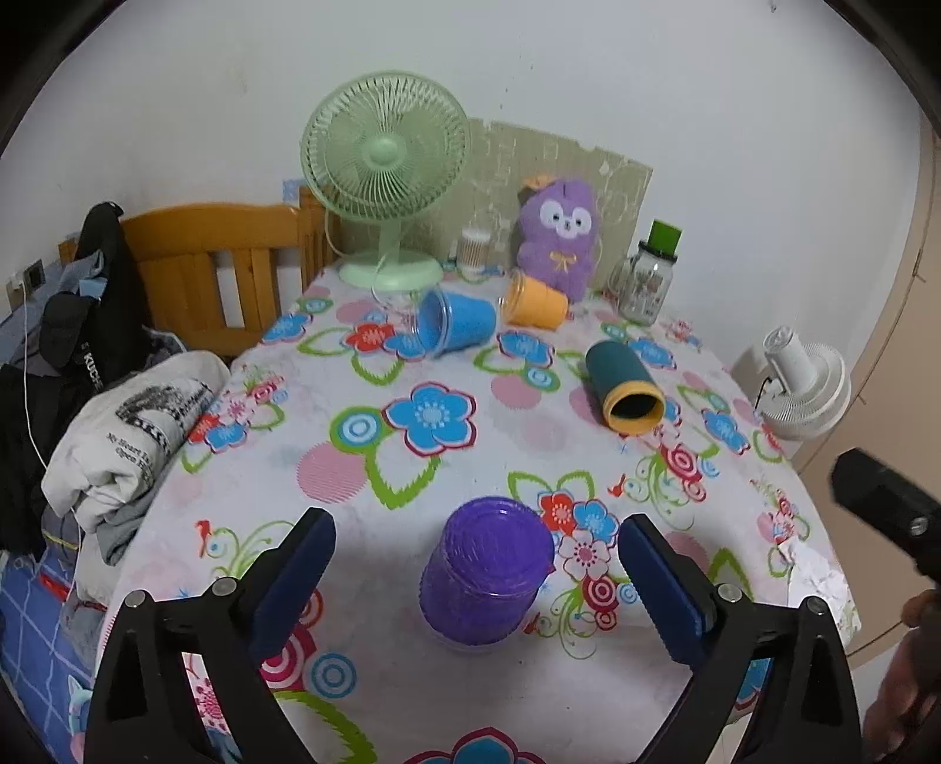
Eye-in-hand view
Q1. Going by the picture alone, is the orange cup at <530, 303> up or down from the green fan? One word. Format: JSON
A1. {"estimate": "down"}

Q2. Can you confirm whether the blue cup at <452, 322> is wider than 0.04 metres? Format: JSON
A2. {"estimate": true}

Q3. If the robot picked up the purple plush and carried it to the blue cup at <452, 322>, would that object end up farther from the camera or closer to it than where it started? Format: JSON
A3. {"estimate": "closer"}

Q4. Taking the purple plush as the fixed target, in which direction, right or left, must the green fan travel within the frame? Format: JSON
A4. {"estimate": "right"}

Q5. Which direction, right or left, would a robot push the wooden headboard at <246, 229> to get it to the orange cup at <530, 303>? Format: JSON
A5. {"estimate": "right"}

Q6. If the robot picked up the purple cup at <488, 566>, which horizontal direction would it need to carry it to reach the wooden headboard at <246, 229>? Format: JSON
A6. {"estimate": "left"}

